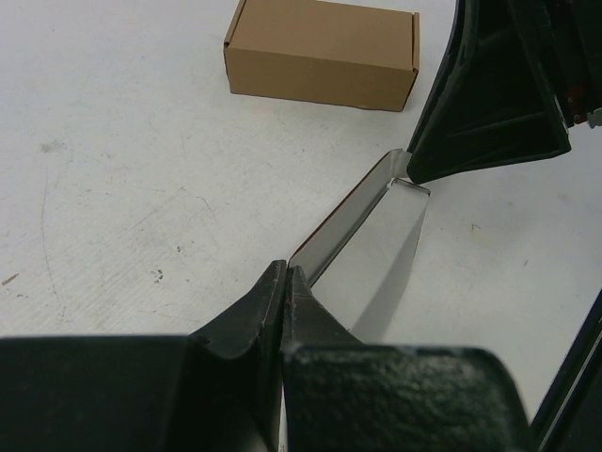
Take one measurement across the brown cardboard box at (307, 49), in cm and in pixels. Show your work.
Real size ≈ 17.8 cm
Opposite edges: (225, 40), (418, 63)
Size in pixels = √((418 - 225)² + (63 - 40)²) = 194 px
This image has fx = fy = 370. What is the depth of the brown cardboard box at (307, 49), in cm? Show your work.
Distance from the camera = focal length × real size / size in pixels = 370 × 17.8 / 194 = 33.9 cm
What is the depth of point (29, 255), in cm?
28.5
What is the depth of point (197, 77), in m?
0.388
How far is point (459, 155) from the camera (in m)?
0.205
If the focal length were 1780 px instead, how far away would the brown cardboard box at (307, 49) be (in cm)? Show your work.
Distance from the camera = focal length × real size / size in pixels = 1780 × 17.8 / 194 = 163.3 cm
